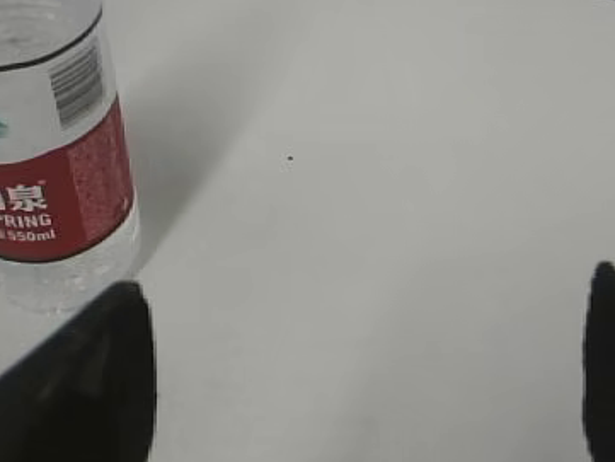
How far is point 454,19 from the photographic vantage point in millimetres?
489

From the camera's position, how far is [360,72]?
1.487 feet

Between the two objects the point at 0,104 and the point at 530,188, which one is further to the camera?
the point at 530,188

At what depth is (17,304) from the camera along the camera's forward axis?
1.122 feet

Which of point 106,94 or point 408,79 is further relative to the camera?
point 408,79

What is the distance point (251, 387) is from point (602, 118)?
23.8cm

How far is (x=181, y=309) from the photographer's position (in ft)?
1.139

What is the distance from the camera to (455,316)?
1.133 feet

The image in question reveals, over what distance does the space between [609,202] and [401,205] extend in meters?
0.100

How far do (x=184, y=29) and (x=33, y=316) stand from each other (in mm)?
201

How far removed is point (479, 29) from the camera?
0.483 m

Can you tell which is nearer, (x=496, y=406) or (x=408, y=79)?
(x=496, y=406)

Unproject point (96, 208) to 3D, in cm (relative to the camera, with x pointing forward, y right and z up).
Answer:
(31.1, -7.6, 0.8)

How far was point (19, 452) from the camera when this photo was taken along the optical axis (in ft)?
0.271

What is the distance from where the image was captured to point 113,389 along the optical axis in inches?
4.14

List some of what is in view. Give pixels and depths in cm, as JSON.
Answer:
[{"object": "bottle", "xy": [2, 51], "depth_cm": 25.2}]

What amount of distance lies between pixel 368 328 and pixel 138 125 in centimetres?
16.3

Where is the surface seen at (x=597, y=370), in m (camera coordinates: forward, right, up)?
(0.113, 0.039, -0.019)
